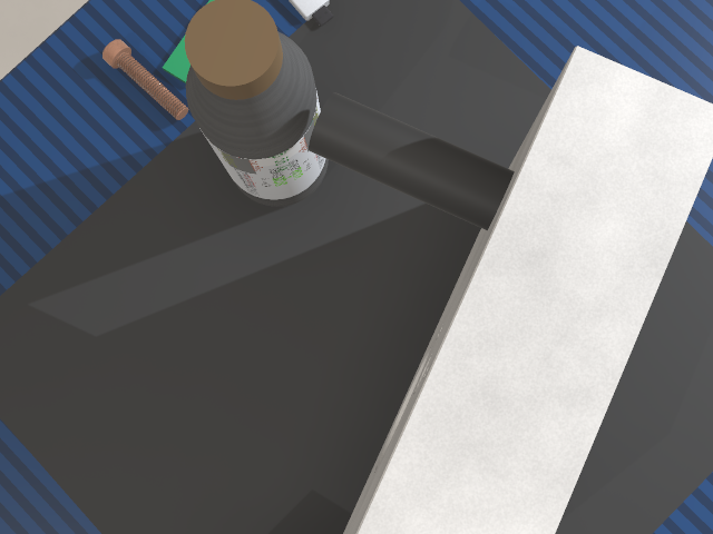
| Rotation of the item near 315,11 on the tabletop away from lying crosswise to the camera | 51° |
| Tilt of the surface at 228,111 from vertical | 21° |
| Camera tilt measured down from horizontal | 81° |
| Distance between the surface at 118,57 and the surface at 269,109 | 14.6 centimetres |
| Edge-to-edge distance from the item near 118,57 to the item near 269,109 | 2.4 centimetres |
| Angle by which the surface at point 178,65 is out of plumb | 90° |
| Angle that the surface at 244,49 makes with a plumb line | 90° |
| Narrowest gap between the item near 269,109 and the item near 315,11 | 4.3 centimetres |
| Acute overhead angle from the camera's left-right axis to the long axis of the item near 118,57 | 43° |
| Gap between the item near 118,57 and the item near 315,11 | 7.0 centimetres |
